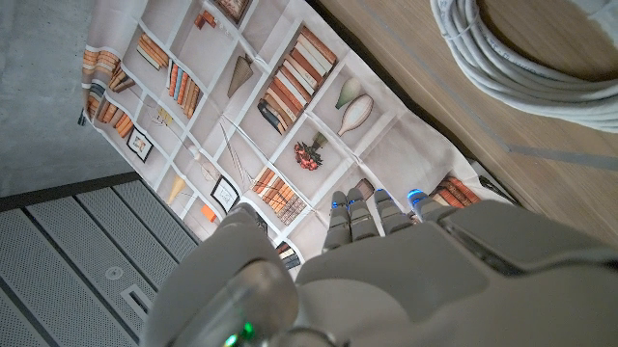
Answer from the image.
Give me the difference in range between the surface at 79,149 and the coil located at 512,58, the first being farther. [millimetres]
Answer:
1027 mm
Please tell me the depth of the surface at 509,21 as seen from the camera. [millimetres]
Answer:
162 mm
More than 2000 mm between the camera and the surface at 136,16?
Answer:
no
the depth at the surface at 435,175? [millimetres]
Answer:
551 mm
